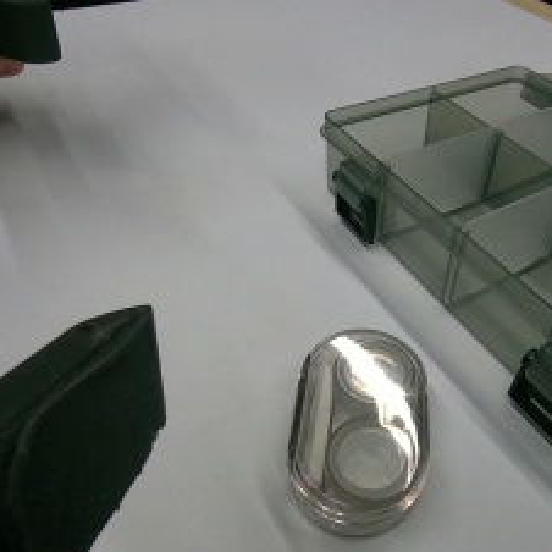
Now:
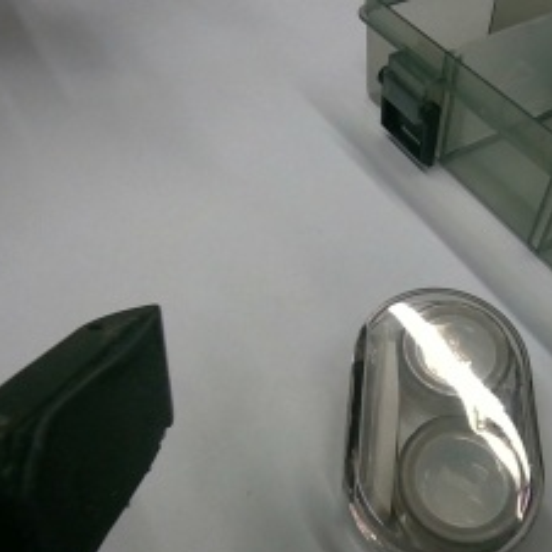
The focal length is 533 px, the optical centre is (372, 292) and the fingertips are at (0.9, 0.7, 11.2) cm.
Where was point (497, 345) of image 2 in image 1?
[405, 368]
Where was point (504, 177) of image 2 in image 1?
[427, 254]
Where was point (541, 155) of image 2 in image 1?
[442, 237]
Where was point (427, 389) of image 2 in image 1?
[351, 398]
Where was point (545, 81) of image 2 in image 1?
[462, 183]
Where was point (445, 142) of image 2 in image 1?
[383, 227]
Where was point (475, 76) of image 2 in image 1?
[398, 181]
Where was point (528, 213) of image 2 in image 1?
[440, 280]
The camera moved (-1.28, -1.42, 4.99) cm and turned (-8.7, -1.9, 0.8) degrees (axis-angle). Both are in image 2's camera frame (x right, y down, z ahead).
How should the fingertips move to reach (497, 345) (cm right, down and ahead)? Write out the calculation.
In image 1: (405, 368)
Lens distortion: small
Corrected for the turn = (405, 368) rotated by (8.7, 1.9, -0.8) degrees = (423, 286)
Parallax in x = 423 − 497 = -74 px
Pixels from centre = 423 − 372 = 51 px
Depth = (focal length × move right − pixels from centre × move ahead) / parallax = (533 × (-1.28) − 51 × 4.99) / (-74) = (-682.24 − 254.49) / (-74) = -936.73 / (-74) = 12.7 cm
Right of the camera = (x − centre x) × depth / focal length = (497 − 372) × 12.7 / 533 = 3.0 cm
Down from the camera = (y − centre y) × depth / focal length = (345 − 292) × 12.7 / 533 = 1.3 cm
Offset = (right, down, depth) − fingertips = (3.0, 1.3, 12.7) − (0.9, 0.7, 11.2) = (2.1, 0.6, 1.5) cm
Is that point where the fingertips would close? maybe
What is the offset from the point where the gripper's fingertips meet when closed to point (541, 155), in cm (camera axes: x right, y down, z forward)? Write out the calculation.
In image 1: (442, 237)
Lens distortion: small
Corrected for the turn = (442, 237) rotated by (8.7, 1.9, -0.8) degrees = (461, 152)
Parallax in x = 461 − 541 = -80 px
Pixels from centre = 461 − 372 = 89 px
Depth = (focal length × move right − pixels from centre × move ahead) / parallax = (533 × (-1.28) − 89 × 4.99) / (-80) = (-682.24 − 444.11) / (-80) = -1126.35 / (-80) = 14.1 cm
Right of the camera = (x − centre x) × depth / focal length = (541 − 372) × 14.1 / 533 = 4.5 cm
Down from the camera = (y − centre y) × depth / focal length = (155 − 292) × 14.1 / 533 = -3.6 cm
Offset = (right, down, depth) − fingertips = (4.5, -3.6, 14.1) − (0.9, 0.7, 11.2) = (3.6, -4.3, 2.9) cm
Is that point where the fingertips would close? no
